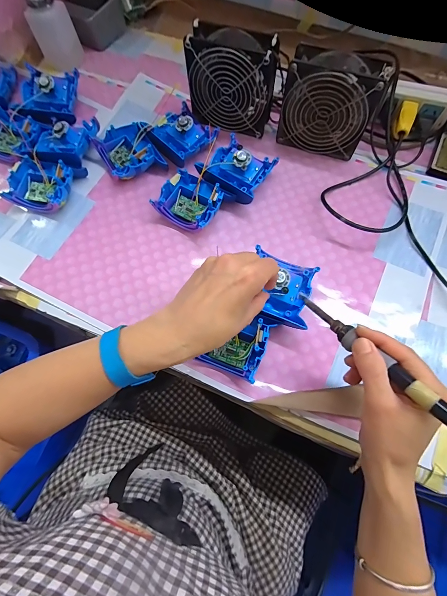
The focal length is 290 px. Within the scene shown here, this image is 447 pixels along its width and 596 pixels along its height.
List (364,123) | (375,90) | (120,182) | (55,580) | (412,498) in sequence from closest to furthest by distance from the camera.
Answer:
1. (55,580)
2. (412,498)
3. (375,90)
4. (364,123)
5. (120,182)

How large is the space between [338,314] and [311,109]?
28.0 cm

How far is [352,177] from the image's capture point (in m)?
0.43

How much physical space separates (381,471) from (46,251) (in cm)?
45.3

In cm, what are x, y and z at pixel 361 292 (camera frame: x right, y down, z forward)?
(18.0, -0.7, 37.4)

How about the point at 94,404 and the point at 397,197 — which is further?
the point at 397,197

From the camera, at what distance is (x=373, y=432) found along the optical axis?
9.14 inches

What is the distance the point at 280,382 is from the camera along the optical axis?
33.7 cm

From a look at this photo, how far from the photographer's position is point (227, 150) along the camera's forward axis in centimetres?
42.3

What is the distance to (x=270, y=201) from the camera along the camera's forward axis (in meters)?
0.42

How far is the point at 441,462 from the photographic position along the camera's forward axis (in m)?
0.31

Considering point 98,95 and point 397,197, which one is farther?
point 98,95

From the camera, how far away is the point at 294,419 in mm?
332

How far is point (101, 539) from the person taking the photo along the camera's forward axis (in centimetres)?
19.9

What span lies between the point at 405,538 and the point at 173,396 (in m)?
0.37

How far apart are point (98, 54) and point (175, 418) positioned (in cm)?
68.0

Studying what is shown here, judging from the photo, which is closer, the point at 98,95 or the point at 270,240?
the point at 270,240

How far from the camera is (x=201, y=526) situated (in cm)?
33.9

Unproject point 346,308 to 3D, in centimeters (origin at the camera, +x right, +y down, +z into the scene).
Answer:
(15.6, 1.4, 36.6)

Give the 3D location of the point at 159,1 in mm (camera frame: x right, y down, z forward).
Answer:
(-123, -573, 556)

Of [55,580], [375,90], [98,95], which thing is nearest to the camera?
[55,580]

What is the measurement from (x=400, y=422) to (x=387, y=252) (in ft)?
0.81

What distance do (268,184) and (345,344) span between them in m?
0.28
